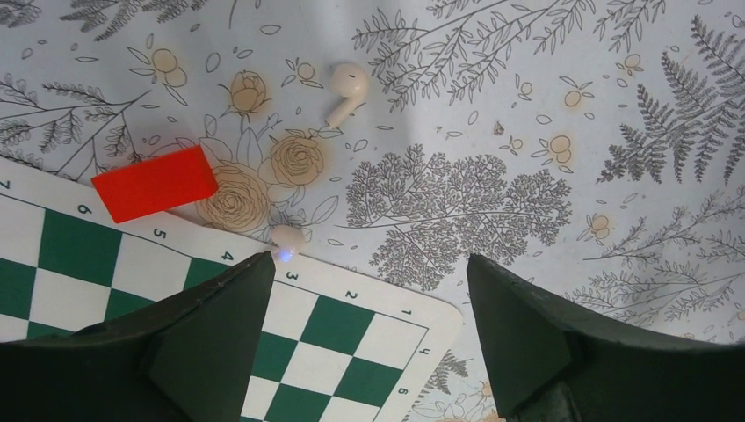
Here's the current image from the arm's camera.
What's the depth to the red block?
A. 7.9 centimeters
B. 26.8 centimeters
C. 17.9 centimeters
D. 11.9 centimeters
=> C
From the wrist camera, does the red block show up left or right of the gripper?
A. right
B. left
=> B
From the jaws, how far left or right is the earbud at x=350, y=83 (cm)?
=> Left: 0.9 centimeters
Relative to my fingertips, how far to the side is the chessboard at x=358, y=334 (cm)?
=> Left: 0.8 centimeters
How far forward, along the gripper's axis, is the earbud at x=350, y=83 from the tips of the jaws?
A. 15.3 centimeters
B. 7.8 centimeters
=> B
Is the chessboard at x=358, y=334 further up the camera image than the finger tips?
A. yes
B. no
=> B
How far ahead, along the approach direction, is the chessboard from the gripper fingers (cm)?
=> 1.4 centimeters
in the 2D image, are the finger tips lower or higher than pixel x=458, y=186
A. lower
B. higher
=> A
